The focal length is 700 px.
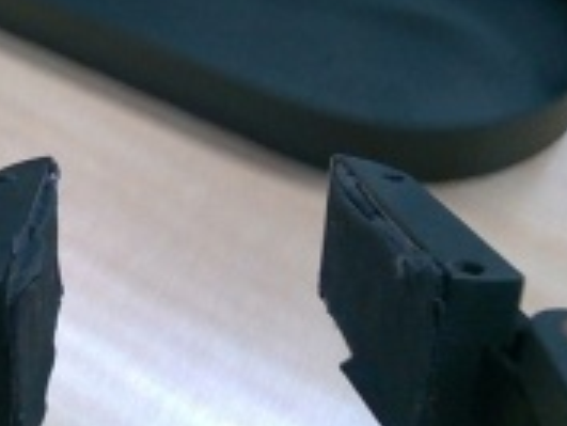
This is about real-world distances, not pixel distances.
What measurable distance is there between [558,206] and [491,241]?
27 mm

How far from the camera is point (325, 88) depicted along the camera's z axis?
26.4 centimetres

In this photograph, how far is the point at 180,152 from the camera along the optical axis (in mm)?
242

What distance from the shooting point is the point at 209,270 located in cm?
21.6

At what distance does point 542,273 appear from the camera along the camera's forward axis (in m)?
0.226

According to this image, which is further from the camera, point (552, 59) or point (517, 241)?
point (552, 59)

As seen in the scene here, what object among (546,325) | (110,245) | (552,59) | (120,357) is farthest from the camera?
(552,59)

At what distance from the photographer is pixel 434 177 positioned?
23.9 centimetres

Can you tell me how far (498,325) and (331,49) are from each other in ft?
0.696

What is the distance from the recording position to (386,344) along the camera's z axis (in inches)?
3.49

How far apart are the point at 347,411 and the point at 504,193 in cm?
9.2

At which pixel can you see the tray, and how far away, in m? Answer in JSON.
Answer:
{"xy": [353, 132], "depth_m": 0.222}

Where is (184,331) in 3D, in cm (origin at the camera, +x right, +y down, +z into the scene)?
(-2.9, 3.4, 20.3)

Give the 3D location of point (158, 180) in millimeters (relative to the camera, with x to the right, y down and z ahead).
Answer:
(-43, -11, 234)

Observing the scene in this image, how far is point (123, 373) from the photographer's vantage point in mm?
194

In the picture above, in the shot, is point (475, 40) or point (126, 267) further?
point (475, 40)

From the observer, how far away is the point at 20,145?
0.781 feet
